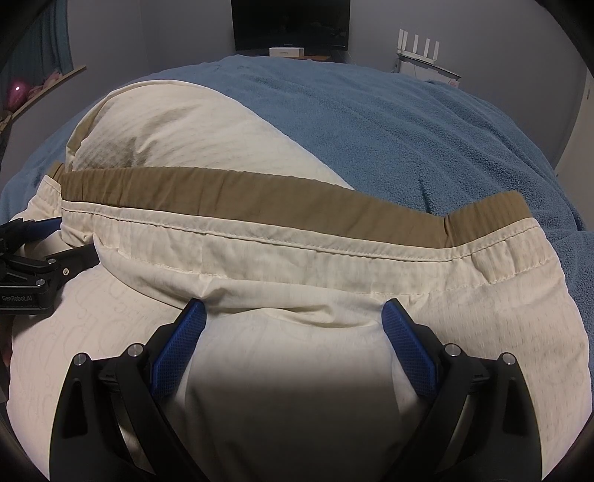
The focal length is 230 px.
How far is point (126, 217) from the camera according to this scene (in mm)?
124

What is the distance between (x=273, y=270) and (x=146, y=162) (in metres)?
0.137

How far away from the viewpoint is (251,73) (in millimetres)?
409

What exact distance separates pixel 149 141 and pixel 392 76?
617mm

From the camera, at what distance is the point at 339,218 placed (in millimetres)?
128

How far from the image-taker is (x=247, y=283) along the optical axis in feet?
0.389

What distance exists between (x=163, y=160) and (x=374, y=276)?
16.8 centimetres

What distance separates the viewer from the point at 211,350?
3.93 inches

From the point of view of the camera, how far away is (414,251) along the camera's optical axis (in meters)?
0.129

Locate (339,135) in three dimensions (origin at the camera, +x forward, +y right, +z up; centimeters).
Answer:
(23.9, 4.9, 12.2)

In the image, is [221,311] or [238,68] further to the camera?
[238,68]

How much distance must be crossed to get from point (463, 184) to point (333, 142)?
15.4 cm

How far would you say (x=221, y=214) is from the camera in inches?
4.77

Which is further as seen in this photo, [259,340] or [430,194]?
[430,194]

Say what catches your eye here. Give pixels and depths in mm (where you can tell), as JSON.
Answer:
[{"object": "waistband", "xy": [259, 193]}, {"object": "trousers", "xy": [297, 267], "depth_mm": 121}, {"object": "small white box", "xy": [286, 51], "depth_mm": 932}, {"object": "white router", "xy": [417, 56]}, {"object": "dark monitor", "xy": [290, 22]}, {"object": "blue blanket", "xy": [408, 129], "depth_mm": 259}]

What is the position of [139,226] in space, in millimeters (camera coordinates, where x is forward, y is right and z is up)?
(123, -102, 10)

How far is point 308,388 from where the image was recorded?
0.089 metres

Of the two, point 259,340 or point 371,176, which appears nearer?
point 259,340
